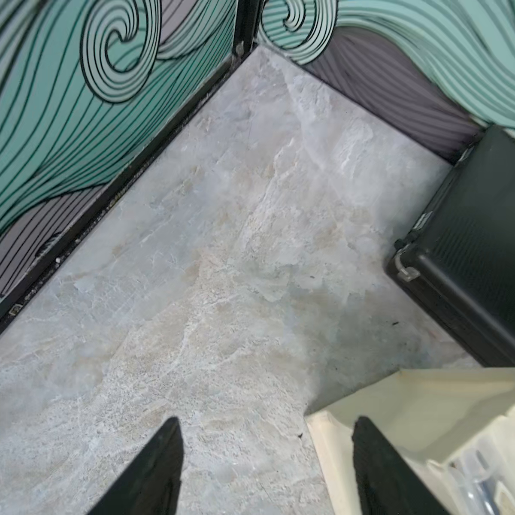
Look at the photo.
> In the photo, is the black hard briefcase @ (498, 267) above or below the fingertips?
above
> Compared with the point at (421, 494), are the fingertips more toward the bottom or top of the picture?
top
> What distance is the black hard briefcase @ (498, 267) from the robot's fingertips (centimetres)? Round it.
35 cm
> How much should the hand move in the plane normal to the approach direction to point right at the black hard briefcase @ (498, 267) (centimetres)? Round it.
right 26 cm / down 6 cm
